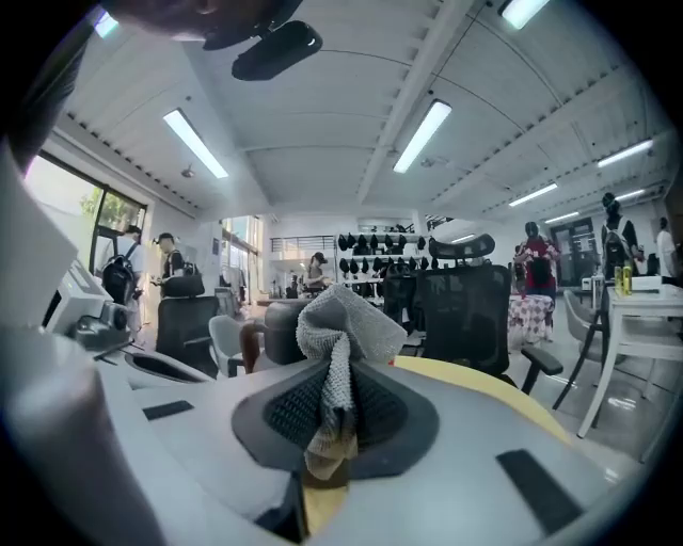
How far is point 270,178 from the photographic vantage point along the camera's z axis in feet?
8.149

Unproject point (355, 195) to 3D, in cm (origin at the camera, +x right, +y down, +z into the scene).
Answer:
(32.7, -182.6, 338.7)

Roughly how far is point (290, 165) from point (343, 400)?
9.805 feet

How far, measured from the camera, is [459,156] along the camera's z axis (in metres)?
1.949

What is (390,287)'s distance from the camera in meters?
1.669

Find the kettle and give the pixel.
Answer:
(286, 332)

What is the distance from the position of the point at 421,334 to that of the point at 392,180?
2816 mm

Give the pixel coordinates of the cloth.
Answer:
[344,342]

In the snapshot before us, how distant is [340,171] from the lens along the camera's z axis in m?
2.526

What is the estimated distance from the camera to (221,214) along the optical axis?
9.923 ft

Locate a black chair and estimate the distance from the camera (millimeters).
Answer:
(470, 310), 713 millimeters

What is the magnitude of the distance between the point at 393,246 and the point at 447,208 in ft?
7.729

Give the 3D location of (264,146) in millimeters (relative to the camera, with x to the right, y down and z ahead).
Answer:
(-1073, -1812, 1751)

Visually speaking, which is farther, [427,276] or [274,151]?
[274,151]

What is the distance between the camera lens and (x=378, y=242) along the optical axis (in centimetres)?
291.2

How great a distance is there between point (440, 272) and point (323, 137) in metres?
2.216

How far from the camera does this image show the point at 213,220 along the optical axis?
3.068m

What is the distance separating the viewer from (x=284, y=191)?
2.952m

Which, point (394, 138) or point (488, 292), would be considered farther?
point (394, 138)

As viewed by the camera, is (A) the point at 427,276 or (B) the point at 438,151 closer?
(A) the point at 427,276
